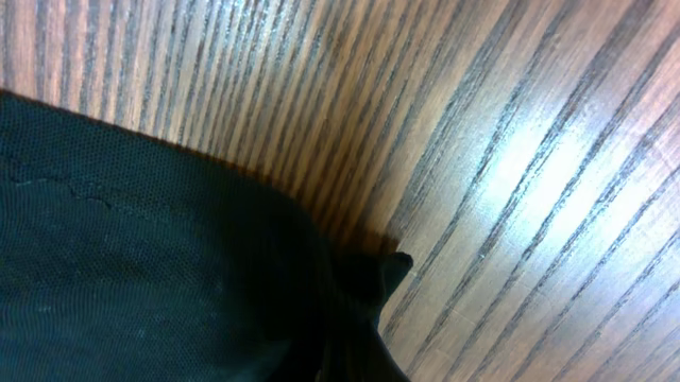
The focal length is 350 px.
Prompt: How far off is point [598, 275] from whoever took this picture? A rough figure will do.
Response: approx. 9cm

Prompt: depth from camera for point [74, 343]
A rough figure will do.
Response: approx. 10cm

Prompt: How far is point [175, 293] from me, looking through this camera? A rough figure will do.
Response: approx. 9cm

